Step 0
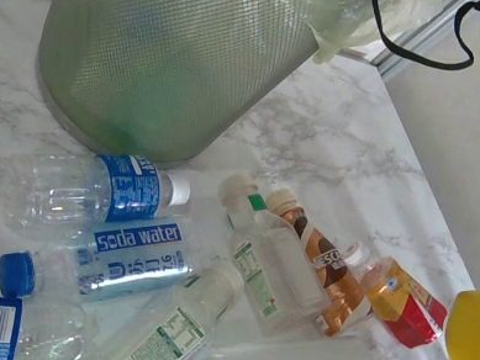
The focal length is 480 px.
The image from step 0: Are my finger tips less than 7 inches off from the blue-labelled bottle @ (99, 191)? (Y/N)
N
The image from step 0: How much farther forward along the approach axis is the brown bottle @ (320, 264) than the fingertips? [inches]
12.3 inches
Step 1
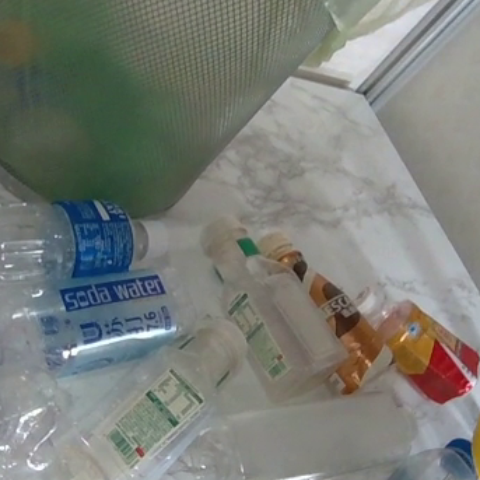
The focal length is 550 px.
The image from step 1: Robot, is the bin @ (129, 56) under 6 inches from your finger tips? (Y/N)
N
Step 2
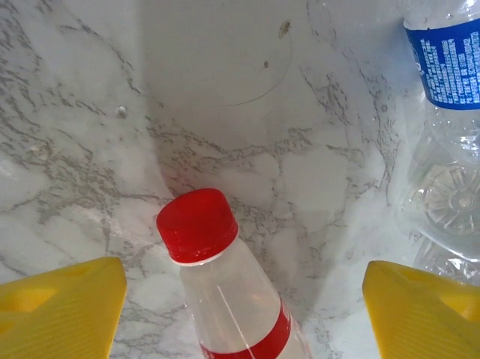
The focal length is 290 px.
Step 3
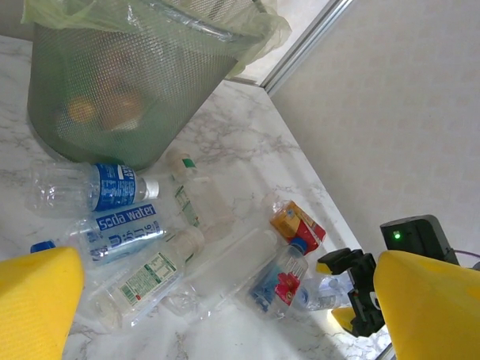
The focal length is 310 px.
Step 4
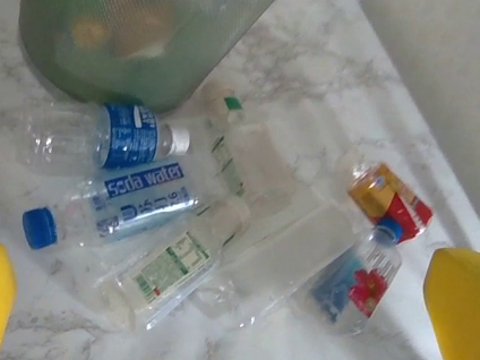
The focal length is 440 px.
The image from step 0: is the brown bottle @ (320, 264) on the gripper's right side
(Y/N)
Y
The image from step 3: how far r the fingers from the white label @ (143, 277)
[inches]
11.1 inches
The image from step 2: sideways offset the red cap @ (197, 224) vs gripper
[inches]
Left 0.7 inches
